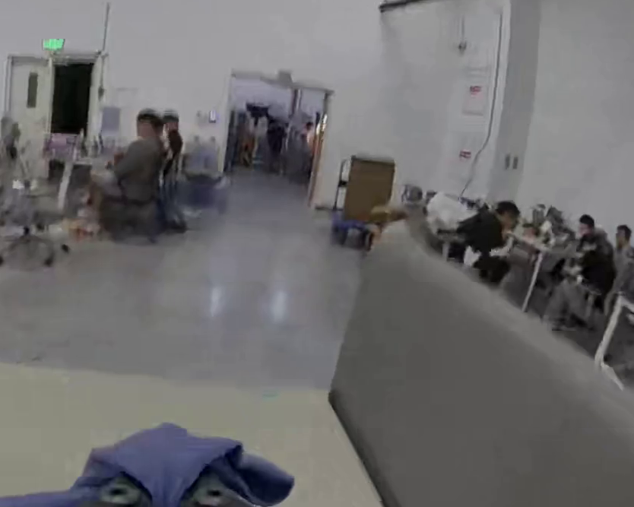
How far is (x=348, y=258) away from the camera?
5.19 metres

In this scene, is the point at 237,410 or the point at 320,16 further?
the point at 320,16

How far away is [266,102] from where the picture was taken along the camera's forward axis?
690.2cm

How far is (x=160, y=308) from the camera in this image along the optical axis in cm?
277.6

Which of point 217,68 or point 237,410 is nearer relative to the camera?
point 237,410

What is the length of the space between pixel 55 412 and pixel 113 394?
17.3 centimetres

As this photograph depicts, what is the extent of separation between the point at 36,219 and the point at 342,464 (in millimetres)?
3055

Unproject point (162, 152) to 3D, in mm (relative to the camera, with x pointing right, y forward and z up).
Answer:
(-1449, 3926, 1004)

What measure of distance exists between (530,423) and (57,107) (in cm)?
691.1

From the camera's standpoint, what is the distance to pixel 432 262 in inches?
35.90

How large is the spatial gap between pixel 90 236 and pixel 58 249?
58.0 cm

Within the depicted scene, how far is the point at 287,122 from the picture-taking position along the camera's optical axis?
7.16 meters

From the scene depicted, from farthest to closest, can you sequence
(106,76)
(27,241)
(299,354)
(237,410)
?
1. (106,76)
2. (27,241)
3. (299,354)
4. (237,410)

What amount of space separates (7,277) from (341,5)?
6.76m

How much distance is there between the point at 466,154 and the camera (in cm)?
759.2

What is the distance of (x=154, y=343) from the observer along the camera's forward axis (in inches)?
91.30

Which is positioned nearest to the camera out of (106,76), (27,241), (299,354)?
(299,354)

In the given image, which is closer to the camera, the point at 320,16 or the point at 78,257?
the point at 78,257

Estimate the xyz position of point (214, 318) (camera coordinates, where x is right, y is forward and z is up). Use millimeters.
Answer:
(-684, 2850, -444)

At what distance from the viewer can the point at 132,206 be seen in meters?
4.06

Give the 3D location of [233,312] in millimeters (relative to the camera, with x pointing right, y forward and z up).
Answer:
(-583, 3011, -415)

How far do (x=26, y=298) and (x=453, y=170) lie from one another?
7.33m

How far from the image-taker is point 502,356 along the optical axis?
2.178 feet
